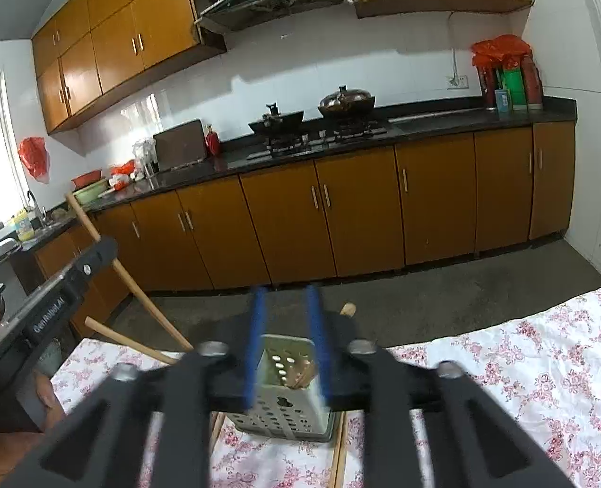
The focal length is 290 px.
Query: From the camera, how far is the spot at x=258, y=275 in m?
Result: About 1.65m
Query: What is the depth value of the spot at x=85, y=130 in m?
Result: About 1.94m
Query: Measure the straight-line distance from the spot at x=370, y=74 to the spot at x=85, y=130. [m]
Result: About 2.42m
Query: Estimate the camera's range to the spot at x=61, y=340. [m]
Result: About 1.30m
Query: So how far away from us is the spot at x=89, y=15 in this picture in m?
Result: About 1.11m
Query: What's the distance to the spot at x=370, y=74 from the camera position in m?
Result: About 1.54m
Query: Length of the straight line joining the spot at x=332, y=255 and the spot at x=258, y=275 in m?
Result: About 0.44m
